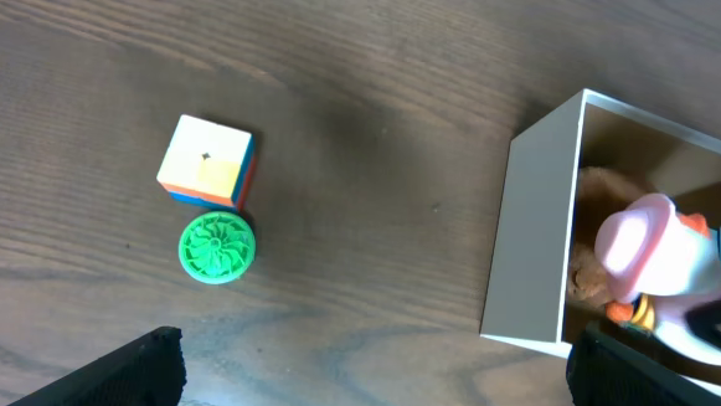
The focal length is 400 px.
Prompt: closer to camera: the spot at pixel (86, 118) or the spot at pixel (27, 368)?
Response: spot at pixel (27, 368)

Prompt: If I'm looking through this camera, how far away is the spot at pixel (634, 77)? (in meters) Roughly is fine. Just the number.
Response: 0.44

Prompt: What's the distance to the spot at pixel (307, 333) from the camera position? (in meters) Roughly is fine. Just the number.
Response: 0.31

Prompt: The spot at pixel (11, 39) — depth? (in meters) Roughly is fine. Just the number.
Response: 0.32

Prompt: what's the real distance the spot at pixel (92, 347) to the spot at pixel (27, 368)
(in meters) Roughly is fine. Just the number.
Response: 0.04

